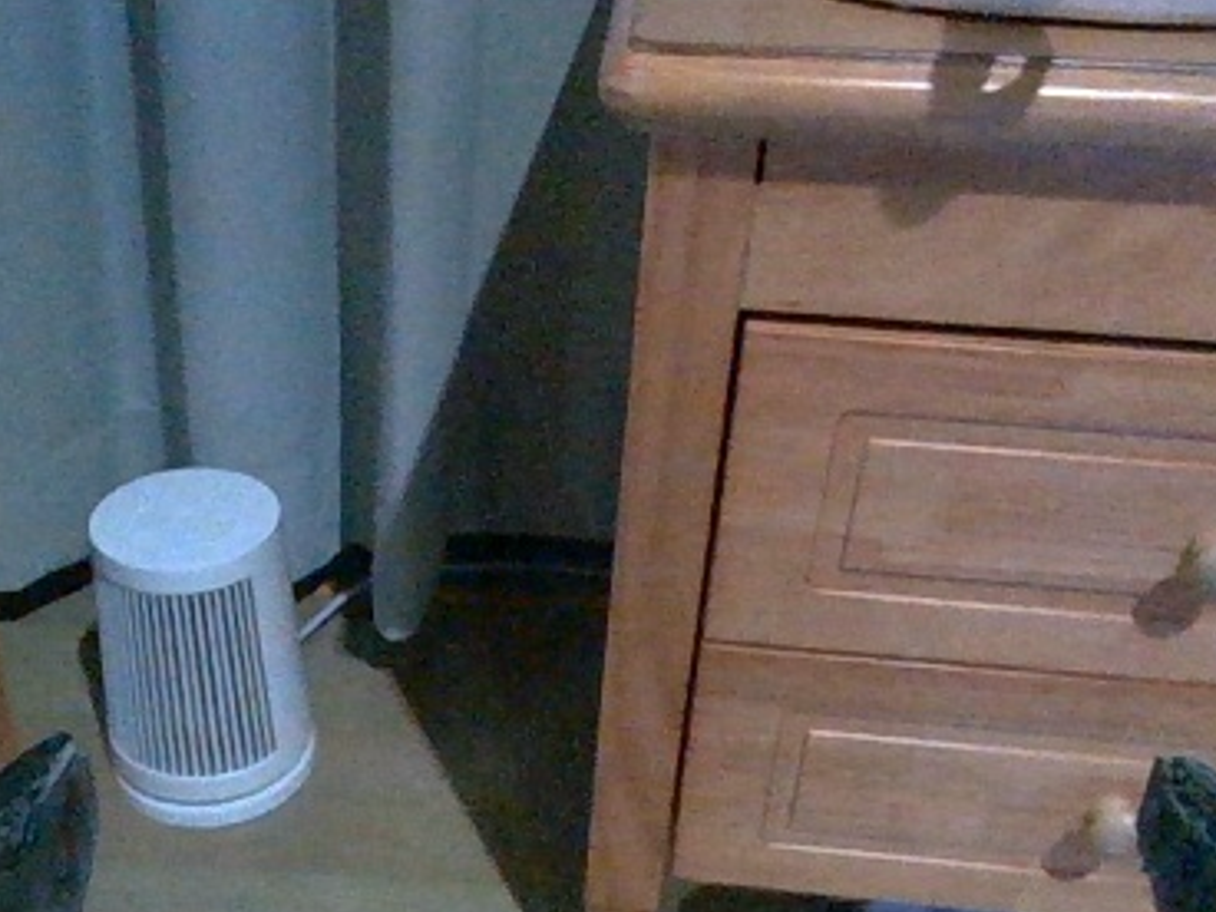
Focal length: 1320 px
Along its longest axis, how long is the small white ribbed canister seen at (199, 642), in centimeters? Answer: About 22.4 cm.
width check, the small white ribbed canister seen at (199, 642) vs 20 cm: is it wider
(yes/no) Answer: No.
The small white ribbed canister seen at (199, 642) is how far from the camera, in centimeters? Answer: About 78.0 cm.
